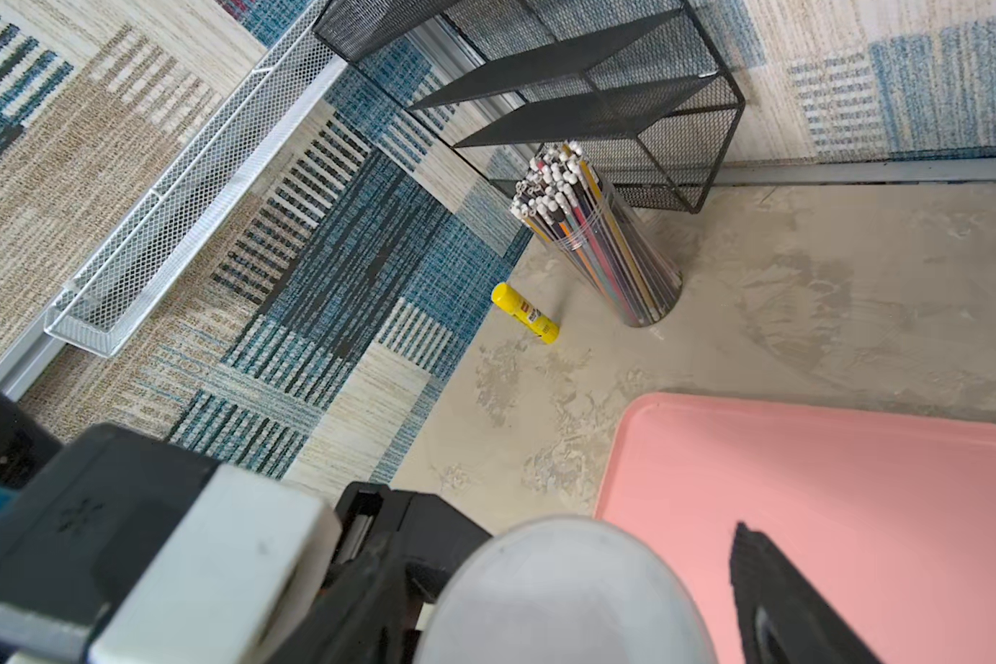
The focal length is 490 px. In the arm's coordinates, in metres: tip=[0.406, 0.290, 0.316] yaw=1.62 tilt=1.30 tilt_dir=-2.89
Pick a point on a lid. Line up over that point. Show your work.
Lid: at (559, 626)
Spot straight below the gripper: (572, 567)
Offset right in the picture ≈ 0.001 m
Offset up in the picture ≈ -0.010 m
Picture right, in the arm's axes = (cos(yaw), sin(yaw)) = (cos(1.62), sin(1.62)) = (-0.049, 0.999)
Picture up, in the arm's axes = (-sin(yaw), cos(yaw)) = (-0.999, -0.049)
Move = offset right × picture right + offset up × picture up = 0.001 × (-0.049, 0.999) + (-0.010) × (-0.999, -0.049) = (0.010, 0.001) m
Target = tip + move = (0.406, 0.290) + (0.010, 0.001) = (0.416, 0.291) m
Length of the move = √(0.010² + 0.001²) = 0.010 m
Already lined up (within 0.02 m)? 0.010 < 0.02, so yes
